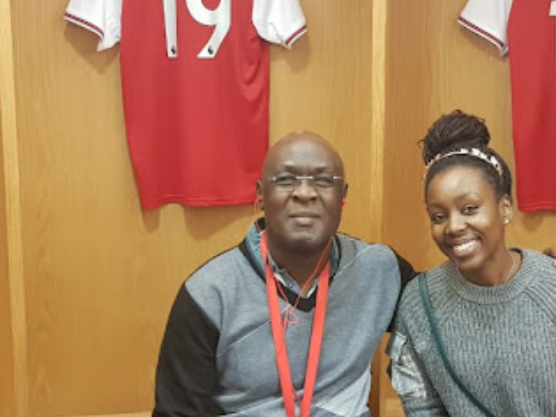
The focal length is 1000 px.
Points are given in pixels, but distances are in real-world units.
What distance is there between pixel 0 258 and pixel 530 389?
135cm

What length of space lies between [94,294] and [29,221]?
291mm

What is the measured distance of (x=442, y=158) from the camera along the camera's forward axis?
6.11ft

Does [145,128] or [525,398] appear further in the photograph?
[145,128]

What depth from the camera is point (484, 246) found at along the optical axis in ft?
5.90

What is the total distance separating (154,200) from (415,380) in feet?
4.00

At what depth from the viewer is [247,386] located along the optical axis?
194cm

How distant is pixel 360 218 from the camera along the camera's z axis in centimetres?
281

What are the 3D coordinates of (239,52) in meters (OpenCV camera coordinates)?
(-0.11, -0.44, 2.85)

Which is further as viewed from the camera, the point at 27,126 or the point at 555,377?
the point at 27,126

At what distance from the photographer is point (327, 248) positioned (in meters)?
1.99

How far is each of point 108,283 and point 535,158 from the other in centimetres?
131

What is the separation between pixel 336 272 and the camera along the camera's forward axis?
1.99m

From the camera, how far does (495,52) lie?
9.37 feet

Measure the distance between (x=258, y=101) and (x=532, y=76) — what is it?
0.78 meters

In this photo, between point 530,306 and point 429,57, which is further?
point 429,57

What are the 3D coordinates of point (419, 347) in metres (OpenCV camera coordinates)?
(0.28, 0.27, 1.93)

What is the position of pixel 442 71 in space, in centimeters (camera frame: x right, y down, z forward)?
(49, -41, 294)

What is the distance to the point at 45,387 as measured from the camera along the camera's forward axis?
9.99 ft

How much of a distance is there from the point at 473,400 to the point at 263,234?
0.52 metres

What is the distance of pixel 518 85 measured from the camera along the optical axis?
2728 mm
